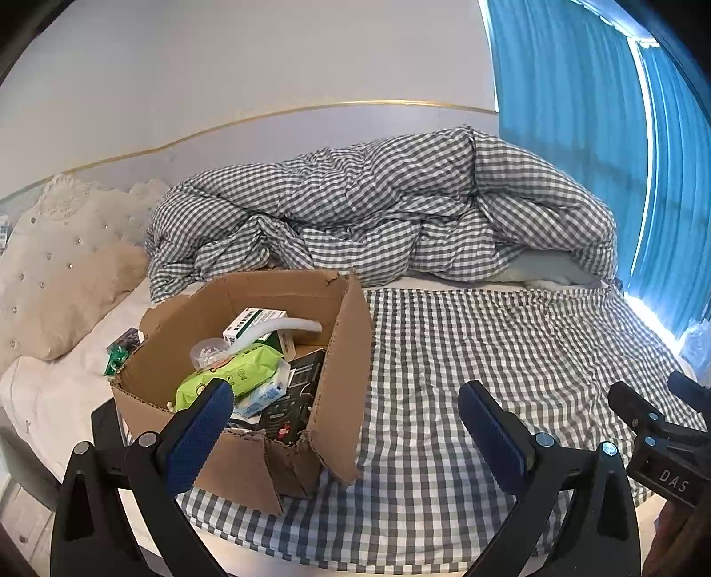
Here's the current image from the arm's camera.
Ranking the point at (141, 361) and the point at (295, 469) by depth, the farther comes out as the point at (141, 361).
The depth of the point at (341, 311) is 311 mm.
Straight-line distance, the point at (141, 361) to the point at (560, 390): 612 mm.
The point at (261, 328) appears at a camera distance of 366 mm.
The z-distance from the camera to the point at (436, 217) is 622 mm.
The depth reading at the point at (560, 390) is 326 mm.
